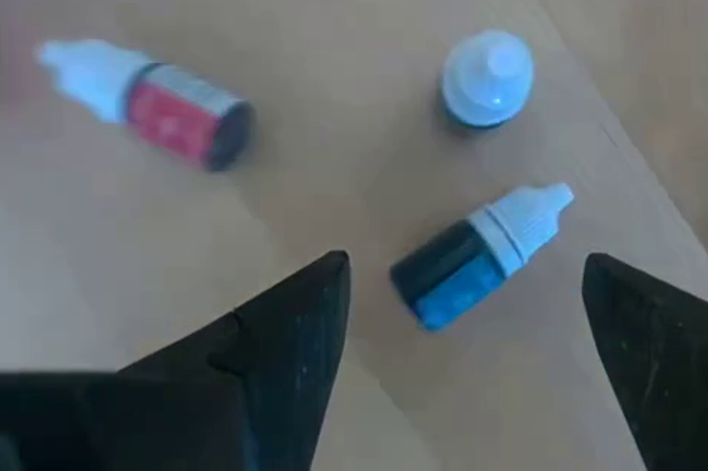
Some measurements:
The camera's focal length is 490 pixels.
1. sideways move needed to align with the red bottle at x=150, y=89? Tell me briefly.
Roughly 7.4 cm left for the red bottle at x=150, y=89.
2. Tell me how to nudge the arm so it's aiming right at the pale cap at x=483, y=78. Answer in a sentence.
0.2 cm right and 4.3 cm up should do it.
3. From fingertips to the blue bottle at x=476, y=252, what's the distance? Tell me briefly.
0.9 cm from the fingertips.
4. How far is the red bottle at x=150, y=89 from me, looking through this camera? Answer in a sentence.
I'd estimate 11.0 cm.
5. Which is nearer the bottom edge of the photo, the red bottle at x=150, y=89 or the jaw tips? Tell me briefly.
The jaw tips are closer to the bottom edge than the red bottle at x=150, y=89.
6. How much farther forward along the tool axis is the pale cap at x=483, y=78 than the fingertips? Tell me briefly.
Roughly 1.3 cm.
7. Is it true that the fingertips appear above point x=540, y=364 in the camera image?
Yes.
